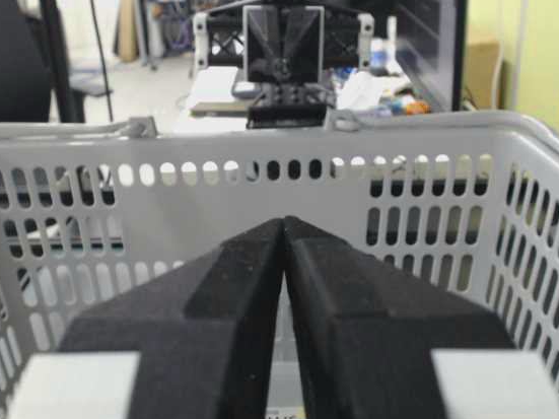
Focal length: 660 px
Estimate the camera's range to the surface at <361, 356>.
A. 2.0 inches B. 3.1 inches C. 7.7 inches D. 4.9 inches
B.
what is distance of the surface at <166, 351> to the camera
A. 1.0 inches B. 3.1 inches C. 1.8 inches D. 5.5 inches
B.
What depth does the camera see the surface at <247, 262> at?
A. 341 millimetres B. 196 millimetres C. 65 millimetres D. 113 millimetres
D.
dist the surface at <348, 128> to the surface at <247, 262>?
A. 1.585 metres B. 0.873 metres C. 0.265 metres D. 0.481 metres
C.
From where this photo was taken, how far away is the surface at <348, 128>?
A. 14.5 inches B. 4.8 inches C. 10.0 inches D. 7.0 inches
A.
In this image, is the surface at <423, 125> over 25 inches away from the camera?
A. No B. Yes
A.
